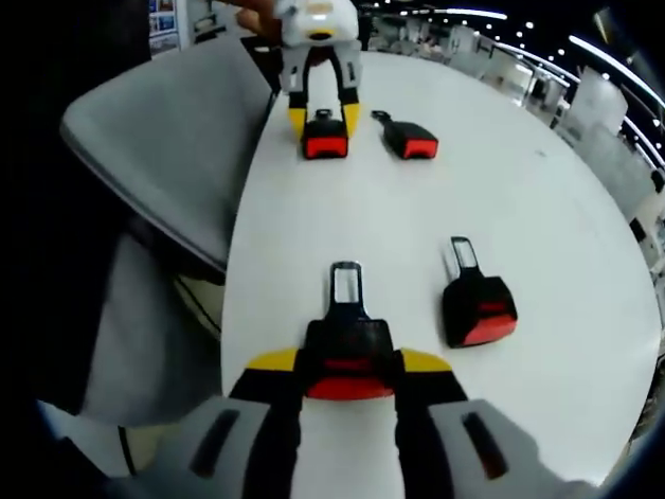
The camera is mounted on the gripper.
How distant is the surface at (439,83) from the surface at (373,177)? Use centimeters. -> 72.0 cm
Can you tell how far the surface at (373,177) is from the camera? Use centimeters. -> 22.4 cm
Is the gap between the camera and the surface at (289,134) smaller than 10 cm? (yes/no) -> no
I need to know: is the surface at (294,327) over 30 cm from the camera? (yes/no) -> no
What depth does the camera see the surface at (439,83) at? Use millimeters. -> 576 mm
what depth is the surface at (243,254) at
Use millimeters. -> 172 mm
